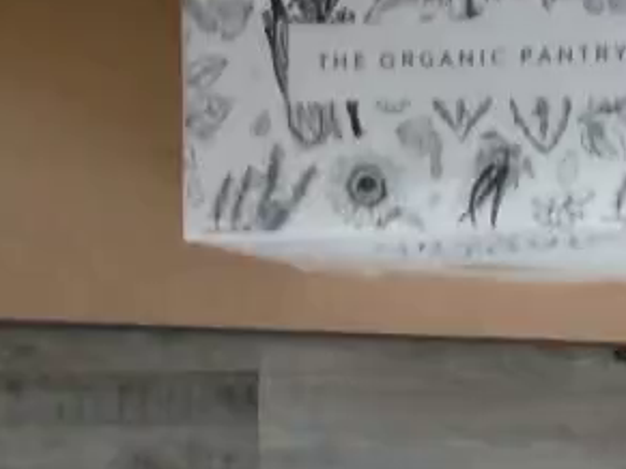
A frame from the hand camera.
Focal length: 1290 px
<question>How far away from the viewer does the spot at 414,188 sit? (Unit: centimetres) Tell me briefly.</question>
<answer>From where the picture was taken, the spot at 414,188 is about 23.8 cm away.</answer>
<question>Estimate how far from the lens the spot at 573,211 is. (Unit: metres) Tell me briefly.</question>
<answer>In this image, the depth of the spot at 573,211 is roughly 0.235 m.</answer>
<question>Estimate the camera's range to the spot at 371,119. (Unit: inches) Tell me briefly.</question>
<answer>The camera is separated from the spot at 371,119 by 9.4 in.</answer>
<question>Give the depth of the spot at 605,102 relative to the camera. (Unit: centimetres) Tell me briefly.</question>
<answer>The camera is separated from the spot at 605,102 by 23.1 cm.</answer>
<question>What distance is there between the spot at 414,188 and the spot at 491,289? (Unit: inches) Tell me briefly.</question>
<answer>As the crow flies, the spot at 414,188 to the spot at 491,289 is 7.2 in.</answer>
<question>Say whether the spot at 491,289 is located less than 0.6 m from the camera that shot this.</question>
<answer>Yes</answer>
